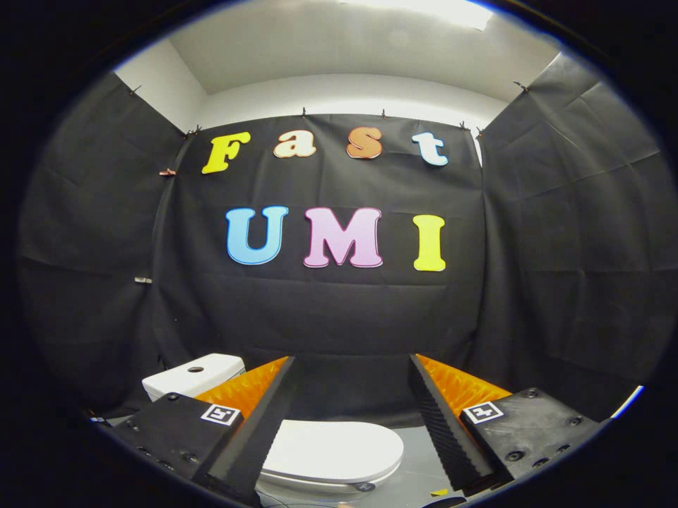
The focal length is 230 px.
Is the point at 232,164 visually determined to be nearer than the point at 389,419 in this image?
No

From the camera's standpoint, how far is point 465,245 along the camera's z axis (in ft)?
3.441

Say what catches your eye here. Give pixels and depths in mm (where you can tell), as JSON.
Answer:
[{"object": "black cloth wall", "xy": [350, 318], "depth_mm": 955}, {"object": "toilet lid", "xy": [335, 449]}, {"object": "toilet tank", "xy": [194, 373], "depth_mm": 432}]

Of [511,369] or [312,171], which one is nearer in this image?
[511,369]

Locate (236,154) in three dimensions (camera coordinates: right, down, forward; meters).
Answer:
(-0.630, -0.695, 1.182)

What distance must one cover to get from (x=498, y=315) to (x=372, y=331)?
62.3 centimetres

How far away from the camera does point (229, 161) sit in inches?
45.72

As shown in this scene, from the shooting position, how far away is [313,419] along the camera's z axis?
875 millimetres

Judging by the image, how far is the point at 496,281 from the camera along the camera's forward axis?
36.82 inches

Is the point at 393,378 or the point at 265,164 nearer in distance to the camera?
the point at 393,378

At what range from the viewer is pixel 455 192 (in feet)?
3.662

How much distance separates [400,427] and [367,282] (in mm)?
943

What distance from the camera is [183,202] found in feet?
3.474

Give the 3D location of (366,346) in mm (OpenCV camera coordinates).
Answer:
(114, 464, 938)

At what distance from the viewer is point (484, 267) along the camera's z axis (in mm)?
1033

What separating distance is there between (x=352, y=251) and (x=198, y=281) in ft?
2.475

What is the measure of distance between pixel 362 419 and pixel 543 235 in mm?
1322

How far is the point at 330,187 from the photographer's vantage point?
1113mm
